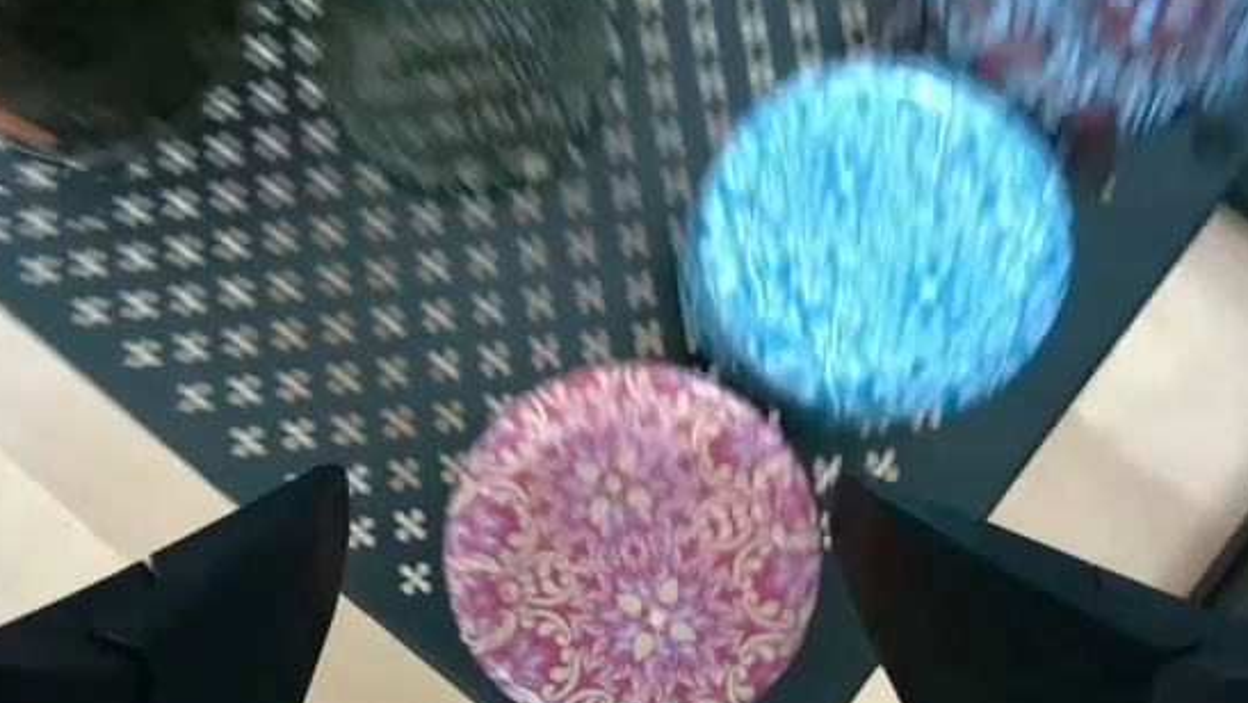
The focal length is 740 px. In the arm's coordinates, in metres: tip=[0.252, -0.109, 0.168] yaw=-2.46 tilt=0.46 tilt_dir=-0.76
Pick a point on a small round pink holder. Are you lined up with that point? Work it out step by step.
Small round pink holder: at (635, 532)
Spot straight below the gripper: (597, 497)
Gap right in the picture: about 0.006 m
Gap up in the picture: about -0.006 m
Picture right, in the arm's axes = (cos(yaw), sin(yaw)) = (cos(-2.46), sin(-2.46)) = (-0.777, -0.630)
Picture up, in the arm's axes = (-sin(yaw), cos(yaw)) = (0.630, -0.777)
Move = gap right * picture right + gap up * picture up = 0.006 * (-0.777, -0.630) + (-0.006) * (0.630, -0.777) = (-0.008, 0.001) m
Target = tip + move = (0.252, -0.109) + (-0.008, 0.001) = (0.244, -0.108) m
Length of the move = sqrt((-0.008)^2 + 0.001^2) = 0.008 m
Lined up (within 0.02 m)? 0.008 < 0.02, so yes
